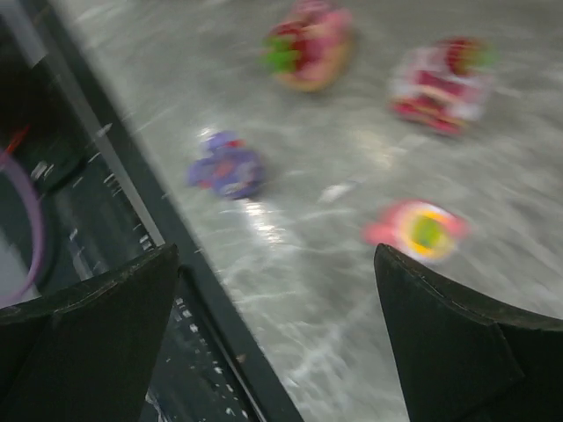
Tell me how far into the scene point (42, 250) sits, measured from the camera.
12.3 inches
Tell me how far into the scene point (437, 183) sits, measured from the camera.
9.7 inches
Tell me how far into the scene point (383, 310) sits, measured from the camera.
5.3 inches
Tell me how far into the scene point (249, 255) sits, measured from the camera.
10.8 inches
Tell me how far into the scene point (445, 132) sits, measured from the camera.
9.6 inches
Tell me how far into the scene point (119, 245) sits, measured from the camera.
11.8 inches
